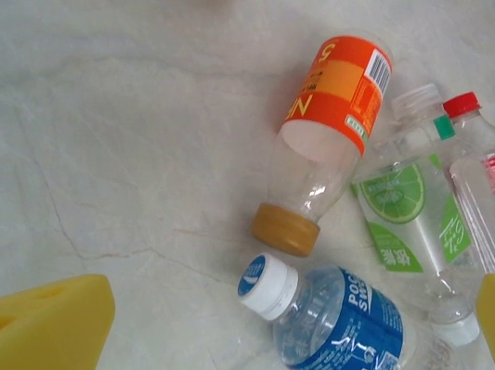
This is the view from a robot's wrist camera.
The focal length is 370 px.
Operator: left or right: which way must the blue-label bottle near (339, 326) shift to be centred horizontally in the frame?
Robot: left
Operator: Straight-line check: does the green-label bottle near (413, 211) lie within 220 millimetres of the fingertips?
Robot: yep
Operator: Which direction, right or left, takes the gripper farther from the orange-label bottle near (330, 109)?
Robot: left
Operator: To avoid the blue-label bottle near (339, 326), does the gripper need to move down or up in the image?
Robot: up
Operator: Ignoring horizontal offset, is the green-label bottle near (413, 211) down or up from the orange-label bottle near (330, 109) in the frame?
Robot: down
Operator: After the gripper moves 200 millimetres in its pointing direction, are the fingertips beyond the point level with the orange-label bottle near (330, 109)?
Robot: yep
